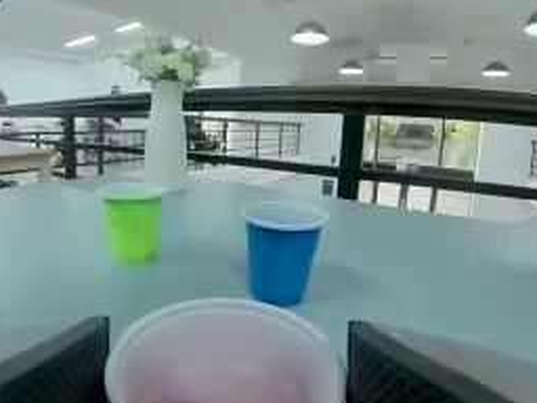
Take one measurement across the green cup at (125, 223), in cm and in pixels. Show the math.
Physical size: about 5.7 cm
Opposite edges: (105, 223), (160, 223)
Apparent size = 160 - 105 = 55 px
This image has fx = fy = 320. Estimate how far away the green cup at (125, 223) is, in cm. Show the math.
Depth = focal length * physical size / apparent size = 320 * 5.7 / 55 = 33.2 cm
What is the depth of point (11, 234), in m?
0.39
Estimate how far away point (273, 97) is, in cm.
90.7
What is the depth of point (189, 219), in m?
0.52
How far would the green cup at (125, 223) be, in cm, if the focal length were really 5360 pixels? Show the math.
Depth = focal length * physical size / apparent size = 5360 * 5.7 / 55 = 555.5 cm
